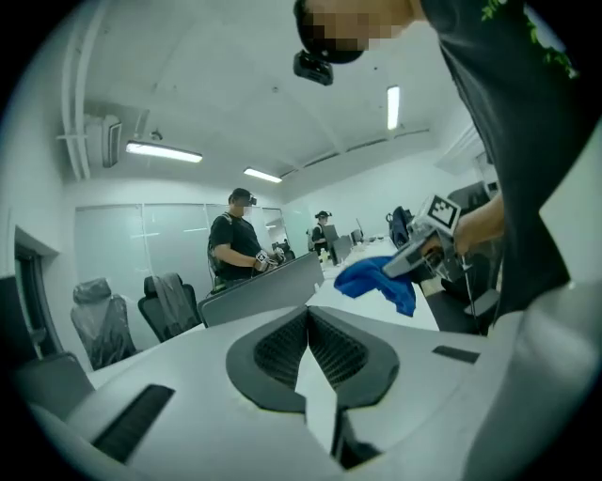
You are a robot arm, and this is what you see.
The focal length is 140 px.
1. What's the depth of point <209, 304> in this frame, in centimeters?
The camera is 33.2 centimeters from point <209, 304>.
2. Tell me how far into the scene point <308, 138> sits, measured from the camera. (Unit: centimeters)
That's 325.1 centimeters.
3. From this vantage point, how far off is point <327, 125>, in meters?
It's roughly 2.845 meters from the lens.
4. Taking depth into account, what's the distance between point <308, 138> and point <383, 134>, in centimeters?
That's roughly 201.0 centimeters.
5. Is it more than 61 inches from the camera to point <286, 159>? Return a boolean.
True
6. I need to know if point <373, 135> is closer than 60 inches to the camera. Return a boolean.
False
